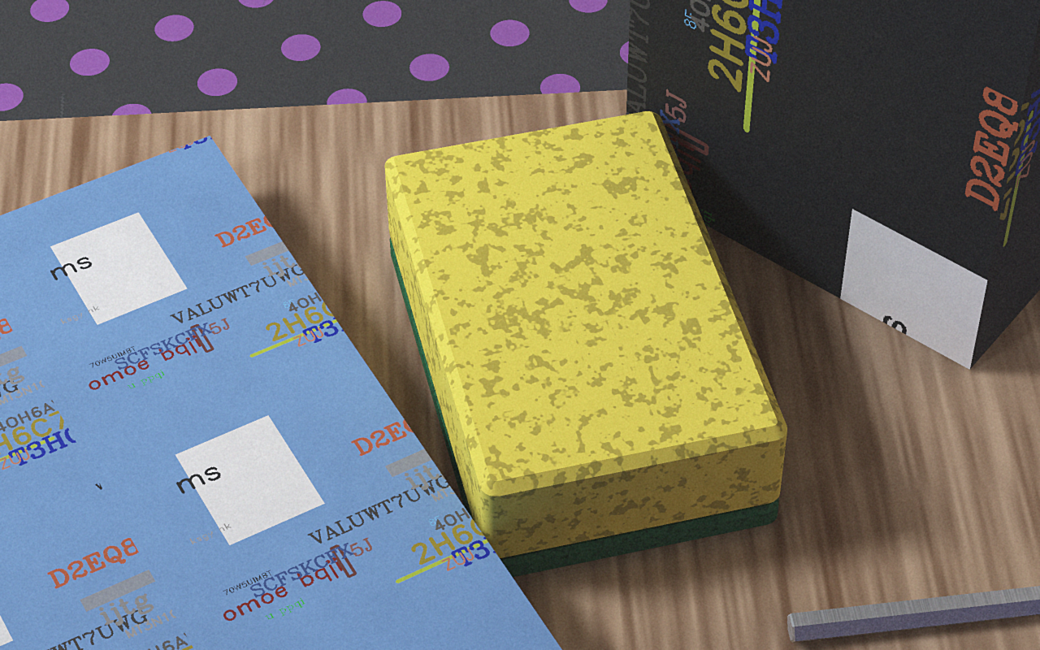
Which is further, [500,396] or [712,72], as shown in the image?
[712,72]

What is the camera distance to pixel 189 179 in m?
0.536

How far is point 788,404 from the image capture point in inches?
20.28

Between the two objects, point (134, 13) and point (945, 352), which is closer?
point (945, 352)

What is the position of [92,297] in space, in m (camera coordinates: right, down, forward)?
(-0.087, -0.006, 0.514)

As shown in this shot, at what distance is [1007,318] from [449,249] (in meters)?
0.118

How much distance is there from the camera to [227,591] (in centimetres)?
46.6

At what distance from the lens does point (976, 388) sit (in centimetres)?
51.7

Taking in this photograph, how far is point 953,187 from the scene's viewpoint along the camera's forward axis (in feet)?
1.604

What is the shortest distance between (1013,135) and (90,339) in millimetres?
186

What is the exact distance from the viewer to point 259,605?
464 mm

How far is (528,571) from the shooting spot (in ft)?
1.593

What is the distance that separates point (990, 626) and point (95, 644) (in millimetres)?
168

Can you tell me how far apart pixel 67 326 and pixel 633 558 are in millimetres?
124

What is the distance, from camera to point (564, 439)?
18.57 inches

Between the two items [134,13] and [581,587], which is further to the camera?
[134,13]

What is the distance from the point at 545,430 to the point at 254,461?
5.8 cm

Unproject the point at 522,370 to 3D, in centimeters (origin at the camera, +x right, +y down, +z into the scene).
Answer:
(0.0, 0.9, 48.3)

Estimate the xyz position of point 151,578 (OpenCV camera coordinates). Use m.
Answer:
(-0.068, 0.047, 0.468)

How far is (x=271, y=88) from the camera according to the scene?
58.1 cm

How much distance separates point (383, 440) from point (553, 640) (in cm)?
5.7

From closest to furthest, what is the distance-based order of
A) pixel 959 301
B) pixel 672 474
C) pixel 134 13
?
pixel 672 474 → pixel 959 301 → pixel 134 13

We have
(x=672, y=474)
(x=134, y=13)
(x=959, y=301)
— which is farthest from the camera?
(x=134, y=13)
